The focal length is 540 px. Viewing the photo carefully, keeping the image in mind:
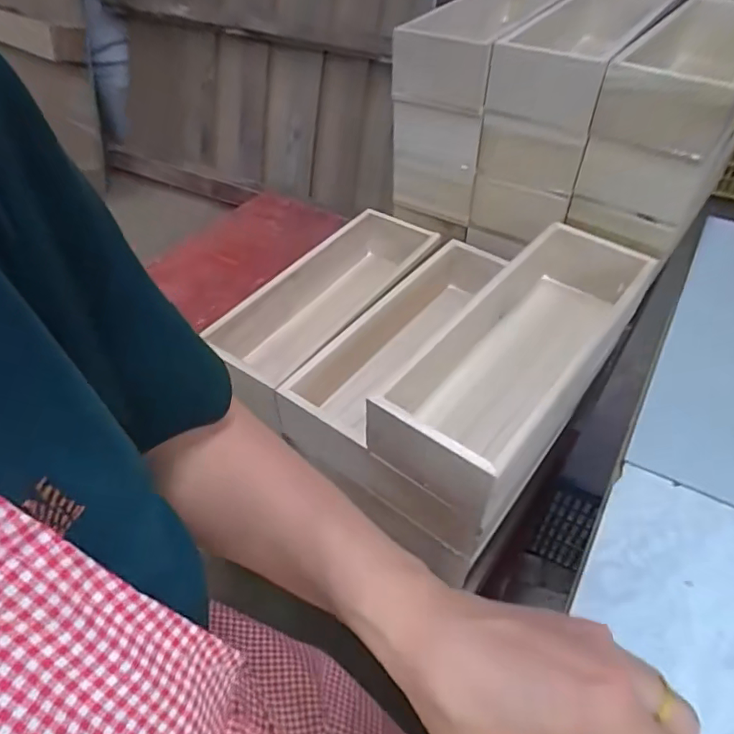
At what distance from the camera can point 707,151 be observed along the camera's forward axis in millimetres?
459

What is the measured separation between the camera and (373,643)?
0.237 meters

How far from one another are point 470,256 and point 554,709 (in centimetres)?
47.3

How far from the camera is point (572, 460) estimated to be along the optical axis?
0.895 meters

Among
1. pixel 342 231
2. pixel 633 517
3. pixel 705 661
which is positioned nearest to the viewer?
pixel 705 661

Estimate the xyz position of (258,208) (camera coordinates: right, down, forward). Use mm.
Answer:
(-240, -349, 1183)

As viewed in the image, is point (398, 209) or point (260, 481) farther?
point (398, 209)

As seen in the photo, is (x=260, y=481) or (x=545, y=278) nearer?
(x=260, y=481)

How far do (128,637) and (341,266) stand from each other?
543 millimetres

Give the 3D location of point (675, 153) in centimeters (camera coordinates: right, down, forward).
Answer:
(26.6, -18.4, 46.4)

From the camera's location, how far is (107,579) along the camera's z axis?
144 millimetres

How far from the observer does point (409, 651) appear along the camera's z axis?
22.7cm

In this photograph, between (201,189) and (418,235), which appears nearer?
(418,235)

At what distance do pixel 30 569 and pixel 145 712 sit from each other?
0.172 feet

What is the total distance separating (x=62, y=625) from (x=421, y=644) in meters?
0.145

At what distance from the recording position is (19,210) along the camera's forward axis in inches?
6.64

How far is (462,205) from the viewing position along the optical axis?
0.626 meters

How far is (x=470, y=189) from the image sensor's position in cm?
60.9

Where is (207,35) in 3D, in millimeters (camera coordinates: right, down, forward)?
(-575, -1192, 1932)

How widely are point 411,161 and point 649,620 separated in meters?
0.503

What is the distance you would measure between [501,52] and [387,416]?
374 millimetres

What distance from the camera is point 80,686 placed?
0.442 ft

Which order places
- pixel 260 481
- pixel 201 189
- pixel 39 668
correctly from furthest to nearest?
pixel 201 189
pixel 260 481
pixel 39 668
